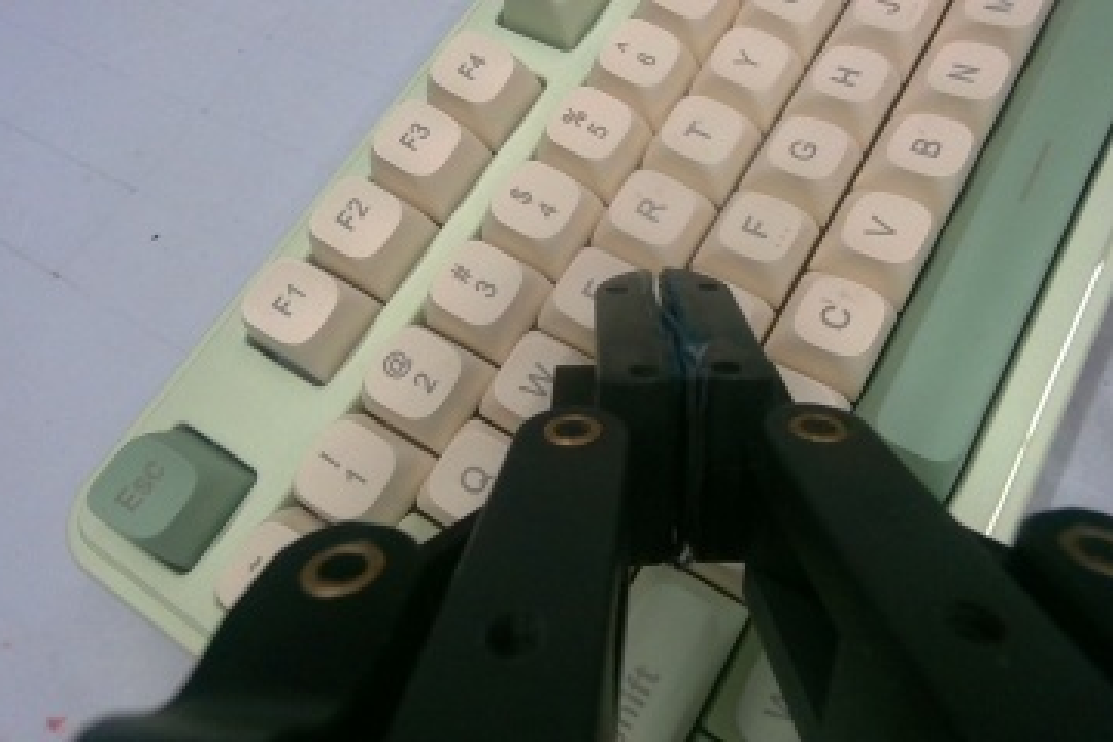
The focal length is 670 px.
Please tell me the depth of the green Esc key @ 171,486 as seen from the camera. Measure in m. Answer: 0.11 m.
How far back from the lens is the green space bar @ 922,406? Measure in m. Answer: 0.10 m.
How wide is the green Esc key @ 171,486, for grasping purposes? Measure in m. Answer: 0.02 m.
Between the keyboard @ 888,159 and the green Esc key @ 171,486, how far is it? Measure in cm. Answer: 13 cm.
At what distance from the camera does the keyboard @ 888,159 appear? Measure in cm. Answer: 12 cm.
